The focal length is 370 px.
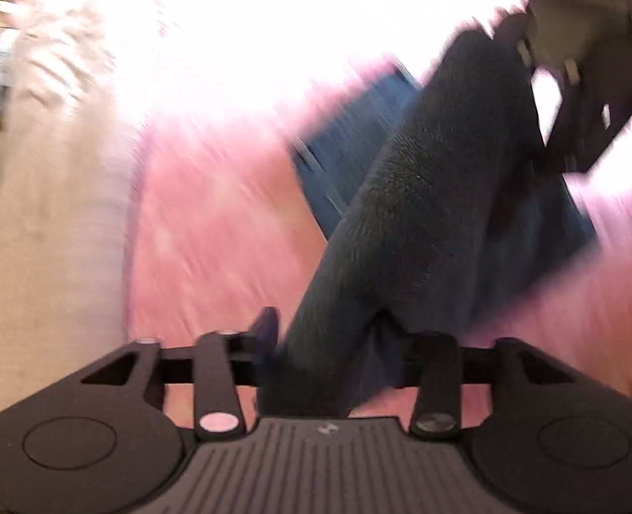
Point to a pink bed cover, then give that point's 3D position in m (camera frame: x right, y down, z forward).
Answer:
(217, 228), at (-0.139, -0.039, 0.502)

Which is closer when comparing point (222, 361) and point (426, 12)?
point (222, 361)

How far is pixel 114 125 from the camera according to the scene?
587 millimetres

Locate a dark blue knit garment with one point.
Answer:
[413,187]

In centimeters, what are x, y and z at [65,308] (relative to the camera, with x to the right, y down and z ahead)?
(-40.5, 9.1, 49.0)

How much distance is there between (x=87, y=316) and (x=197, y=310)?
0.635 ft

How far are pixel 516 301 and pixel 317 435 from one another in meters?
0.36

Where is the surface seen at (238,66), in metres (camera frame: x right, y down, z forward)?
(-0.139, -0.331, 0.574)

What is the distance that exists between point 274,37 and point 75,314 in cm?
57.8

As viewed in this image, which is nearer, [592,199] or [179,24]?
[592,199]

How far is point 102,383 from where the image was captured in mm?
76

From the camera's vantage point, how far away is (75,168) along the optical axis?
0.55 meters

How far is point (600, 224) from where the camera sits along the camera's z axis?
0.34 meters

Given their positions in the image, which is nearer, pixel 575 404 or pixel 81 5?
pixel 575 404

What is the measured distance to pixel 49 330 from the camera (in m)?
0.48

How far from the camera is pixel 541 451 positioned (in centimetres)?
4.7

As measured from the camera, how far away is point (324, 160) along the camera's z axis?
1.438ft

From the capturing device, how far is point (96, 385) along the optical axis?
67mm

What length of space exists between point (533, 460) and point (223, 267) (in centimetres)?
47.5
